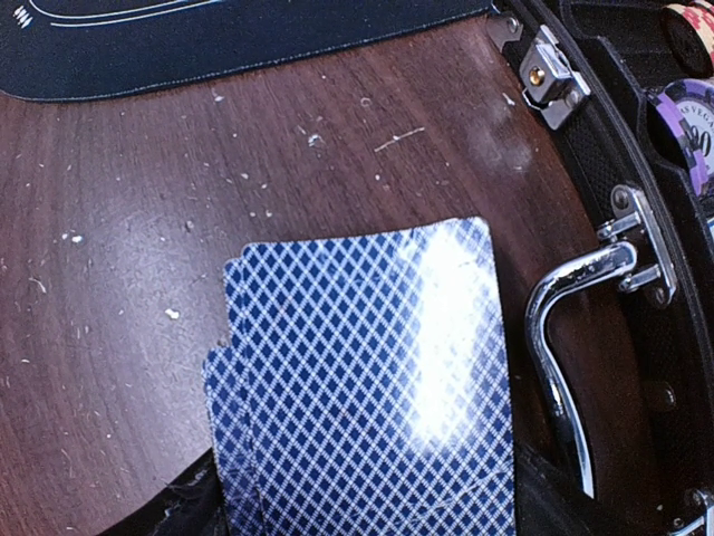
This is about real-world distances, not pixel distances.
| measured distance the spot at (x=93, y=230) to the spot at (x=529, y=258) | 14.4 centimeters |
| camera distance difference the spot at (x=93, y=230) vs the spot at (x=349, y=385) | 3.0 centimeters |
| camera-to-spot at (x=489, y=434) distance | 7.4 centimeters |
| camera range to the spot at (x=181, y=42) | 12.3 centimeters |
| the spot at (x=286, y=65) depth | 12.1 centimeters |
| lens-to-spot at (x=300, y=375) distance | 8.0 centimeters |
